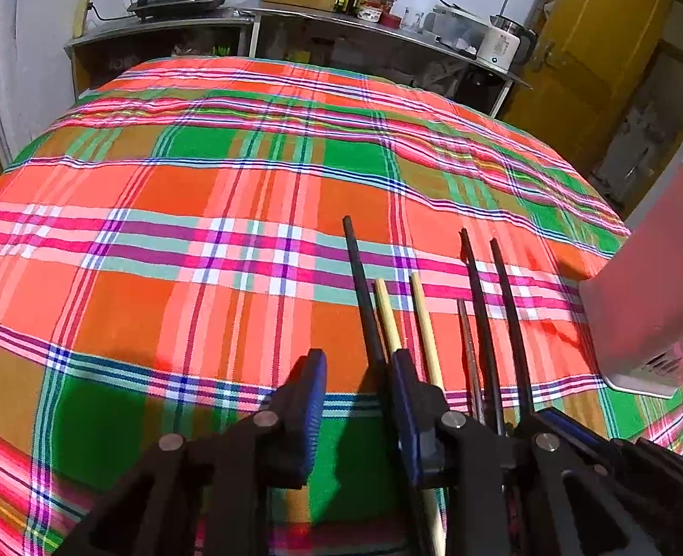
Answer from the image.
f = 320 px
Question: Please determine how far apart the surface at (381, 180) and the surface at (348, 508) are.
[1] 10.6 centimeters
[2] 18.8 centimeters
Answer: 2

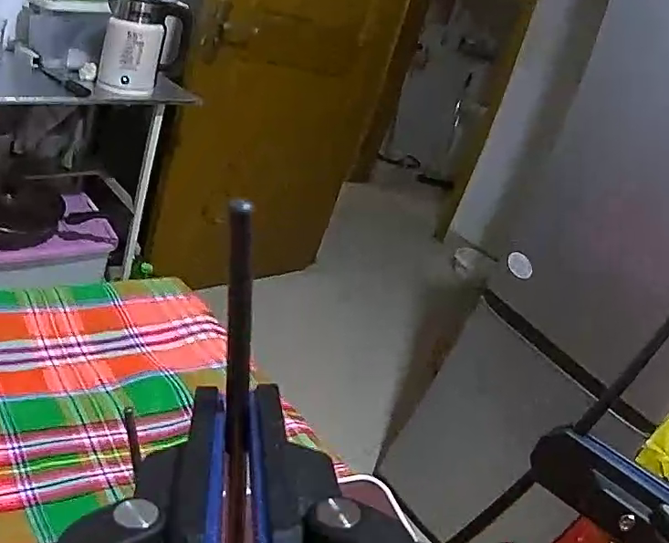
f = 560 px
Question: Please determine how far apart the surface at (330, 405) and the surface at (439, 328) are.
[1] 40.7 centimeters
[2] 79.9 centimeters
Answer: 2

